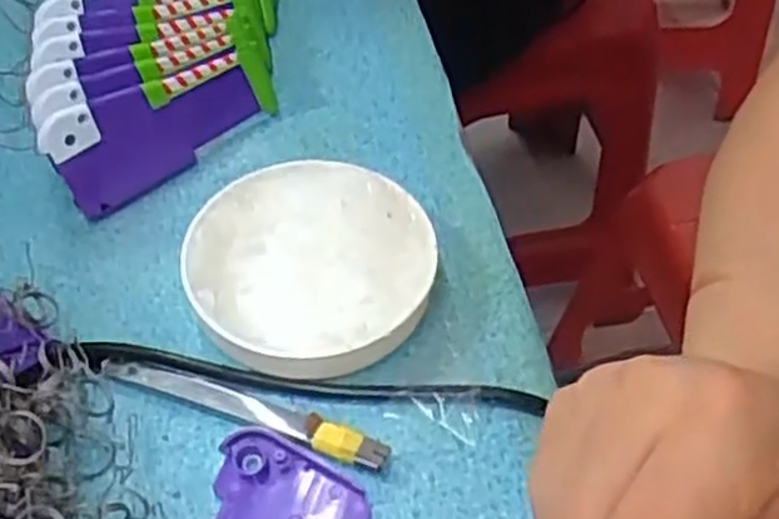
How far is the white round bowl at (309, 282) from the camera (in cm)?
38.3
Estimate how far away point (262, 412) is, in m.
0.348
